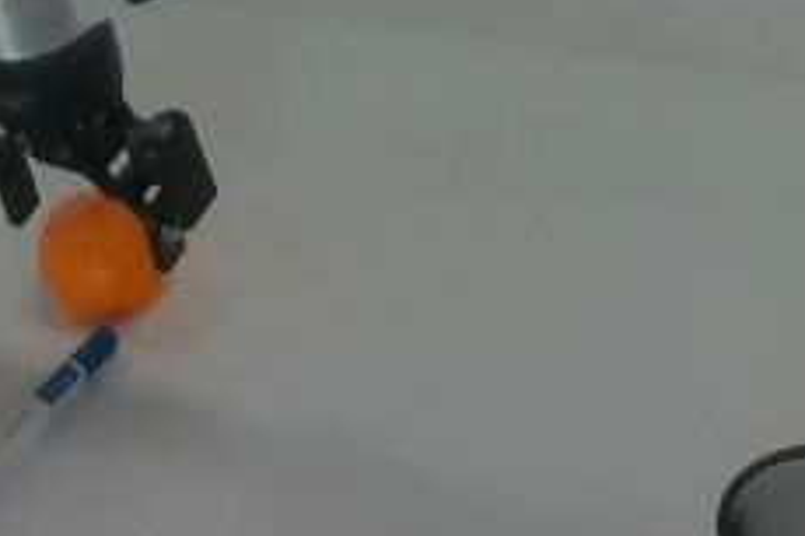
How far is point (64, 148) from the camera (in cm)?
104.3
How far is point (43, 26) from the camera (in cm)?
96.5
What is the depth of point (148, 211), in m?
1.06
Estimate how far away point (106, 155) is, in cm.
104.6
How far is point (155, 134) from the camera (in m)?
1.03
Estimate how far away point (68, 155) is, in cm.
104.6
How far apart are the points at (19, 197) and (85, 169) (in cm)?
9.0
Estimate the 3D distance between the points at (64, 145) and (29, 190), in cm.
10.1
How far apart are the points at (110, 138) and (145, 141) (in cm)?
2.2
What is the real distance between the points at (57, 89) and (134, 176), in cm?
8.0
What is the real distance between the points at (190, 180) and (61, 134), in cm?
6.8
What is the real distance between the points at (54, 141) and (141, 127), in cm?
5.3
